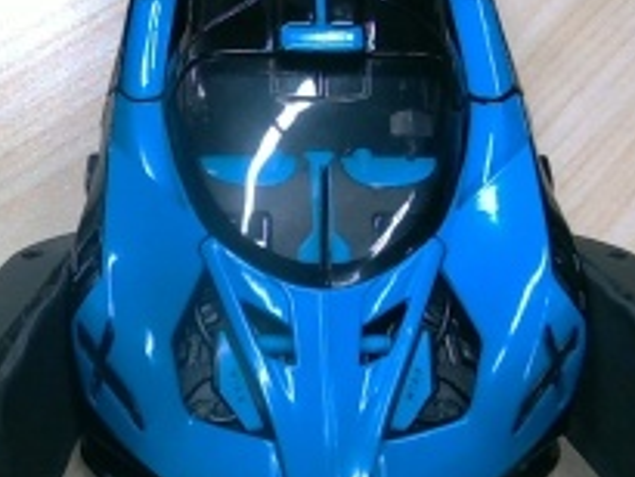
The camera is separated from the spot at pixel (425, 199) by 8.6 cm.
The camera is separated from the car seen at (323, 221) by 8.3 cm.
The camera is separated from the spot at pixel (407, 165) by 8.7 cm.
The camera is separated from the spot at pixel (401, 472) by 7.5 cm.
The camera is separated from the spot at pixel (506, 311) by 8.0 cm.
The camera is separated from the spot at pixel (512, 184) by 8.8 cm.
